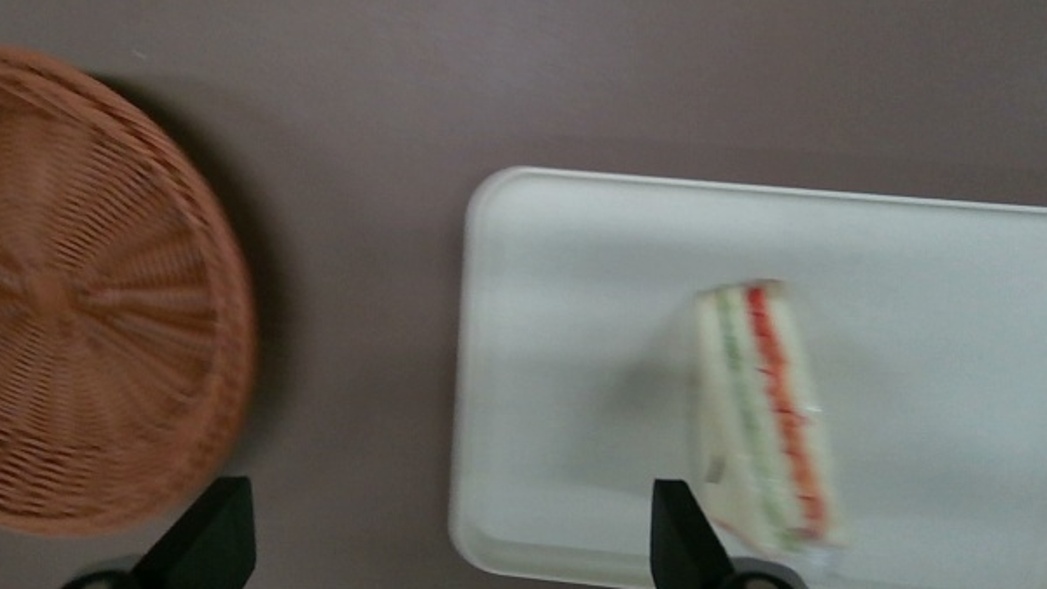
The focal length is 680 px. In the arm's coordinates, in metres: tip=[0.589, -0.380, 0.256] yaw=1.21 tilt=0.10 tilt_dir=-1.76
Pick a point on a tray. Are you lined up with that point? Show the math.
Tray: at (927, 300)
Spot straight below the gripper: (526, 281)
Gap right in the picture ≈ 0.231 m
Gap up in the picture ≈ -0.010 m
Picture right, in the arm's axes = (cos(yaw), sin(yaw)) = (cos(1.21), sin(1.21)) = (0.353, 0.936)
Picture up, in the arm's axes = (-sin(yaw), cos(yaw)) = (-0.936, 0.353)
Move = gap right × picture right + gap up × picture up = 0.231 × (0.353, 0.936) + (-0.010) × (-0.936, 0.353) = (0.091, 0.213) m
New position = tip + move = (0.589, -0.380) + (0.091, 0.213) = (0.680, -0.167) m
Distance to move = √(0.091² + 0.213²) = 0.232 m
Lined up (within 0.02 m)? 0.232 ≥ 0.02, so no
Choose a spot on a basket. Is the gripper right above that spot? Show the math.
Basket: at (103, 318)
Spot straight below the gripper: (526, 281)
Gap right in the picture ≈ -0.270 m
Gap up in the picture ≈ -0.023 m
Picture right, in the arm's axes = (cos(yaw), sin(yaw)) = (cos(1.21), sin(1.21)) = (0.353, 0.936)
Picture up, in the arm's axes = (-sin(yaw), cos(yaw)) = (-0.936, 0.353)
Move = gap right × picture right + gap up × picture up = -0.270 × (0.353, 0.936) + (-0.023) × (-0.936, 0.353) = (-0.074, -0.261) m
New position = tip + move = (0.589, -0.380) + (-0.074, -0.261) = (0.515, -0.641) m
Distance to move = √((-0.074)² + (-0.261)²) = 0.271 m
Lined up (within 0.02 m)? 0.271 ≥ 0.02, so no
